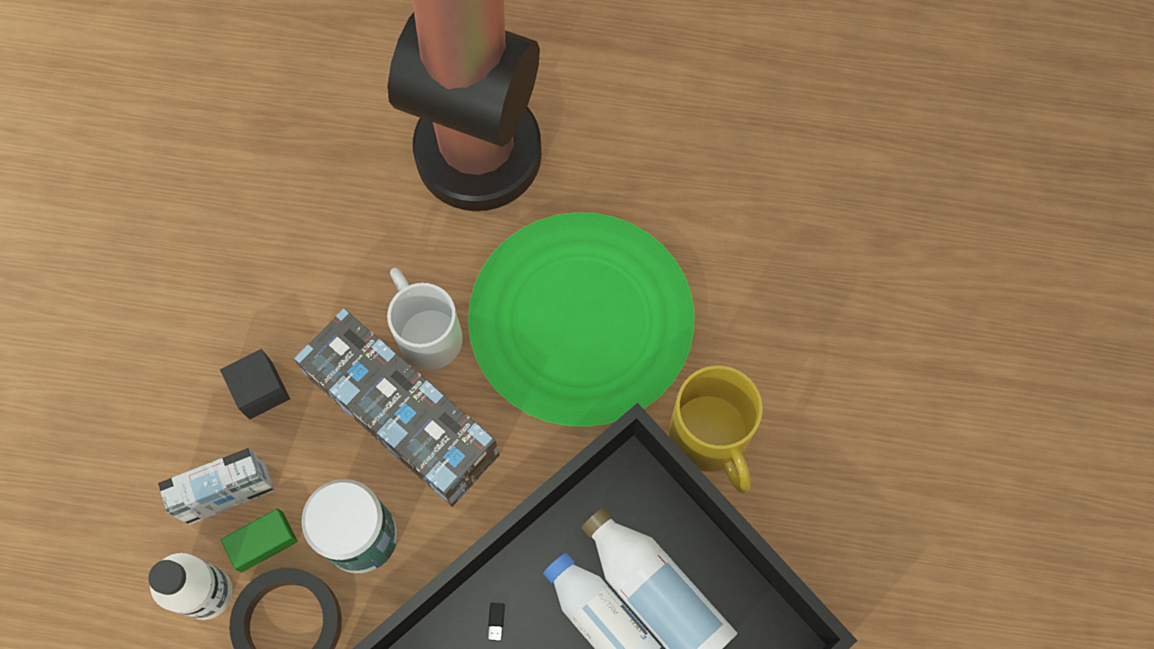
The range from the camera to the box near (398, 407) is 1.22 meters.
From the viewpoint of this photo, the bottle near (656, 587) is 1.17 meters away.
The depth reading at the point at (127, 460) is 1.27 meters.
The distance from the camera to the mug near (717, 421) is 1.28 meters.
